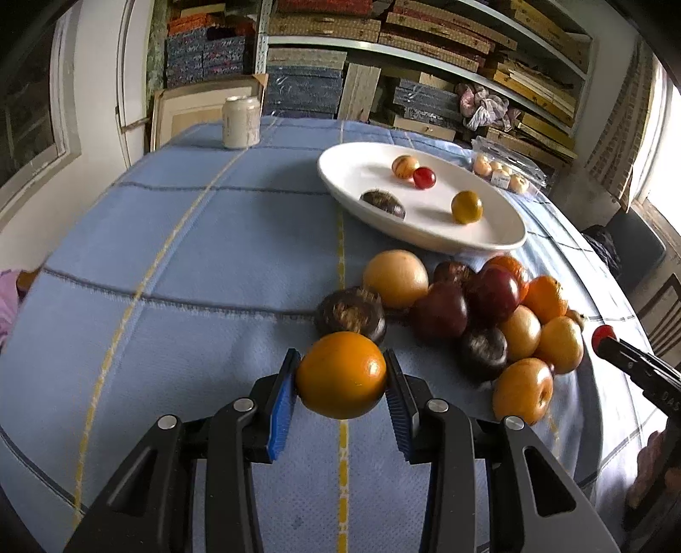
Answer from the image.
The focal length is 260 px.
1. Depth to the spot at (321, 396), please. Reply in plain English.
The depth of the spot at (321, 396) is 9.4 centimetres.
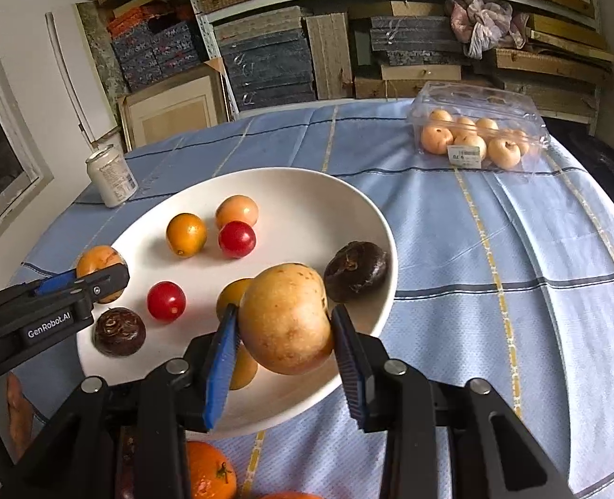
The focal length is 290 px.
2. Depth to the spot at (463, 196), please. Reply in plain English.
The depth of the spot at (463, 196) is 25.6 centimetres.
